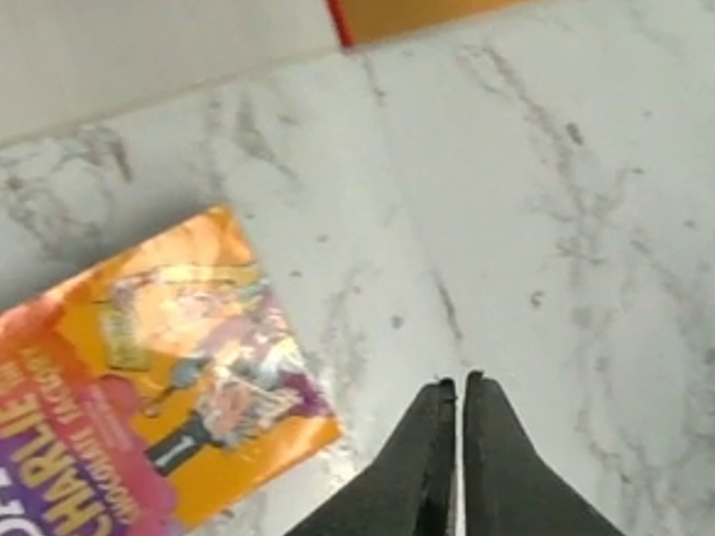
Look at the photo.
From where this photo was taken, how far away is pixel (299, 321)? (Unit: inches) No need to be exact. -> 19 inches.
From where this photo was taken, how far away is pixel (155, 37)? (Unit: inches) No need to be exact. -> 16 inches.
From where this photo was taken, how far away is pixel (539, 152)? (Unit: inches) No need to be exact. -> 21 inches.
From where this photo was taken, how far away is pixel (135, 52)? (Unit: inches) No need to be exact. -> 16 inches.
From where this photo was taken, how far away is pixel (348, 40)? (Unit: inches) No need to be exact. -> 4 inches.
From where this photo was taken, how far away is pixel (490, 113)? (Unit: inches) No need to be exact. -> 21 inches.
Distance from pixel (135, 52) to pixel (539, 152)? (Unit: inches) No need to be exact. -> 9 inches.
